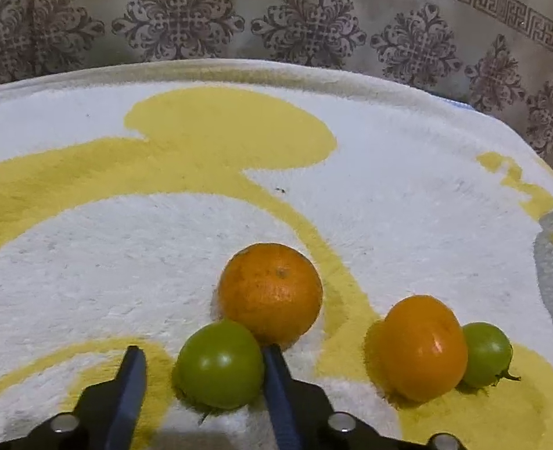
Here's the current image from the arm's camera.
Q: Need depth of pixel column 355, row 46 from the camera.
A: 40.4 cm
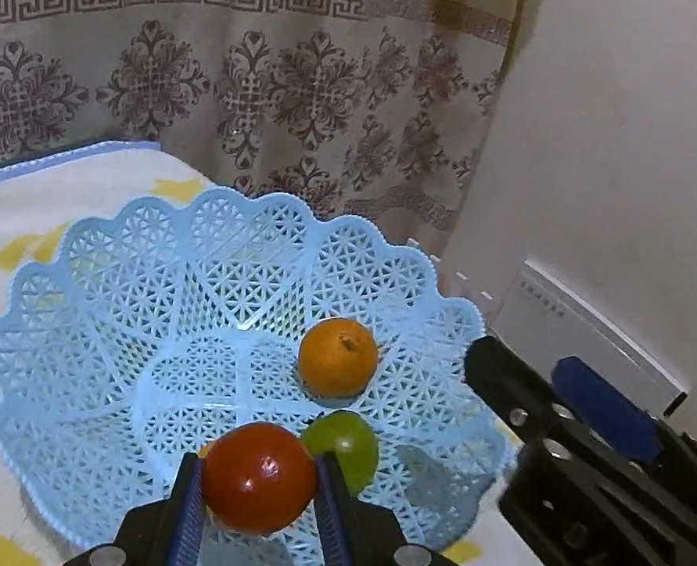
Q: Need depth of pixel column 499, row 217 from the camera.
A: 93.7 cm
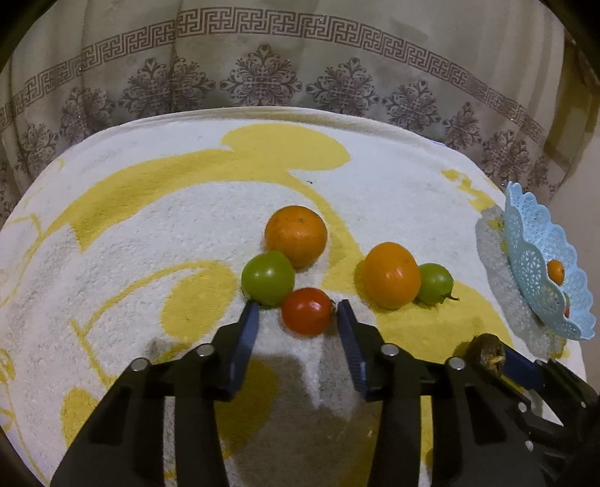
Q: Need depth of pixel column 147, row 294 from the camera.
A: 11.9 cm
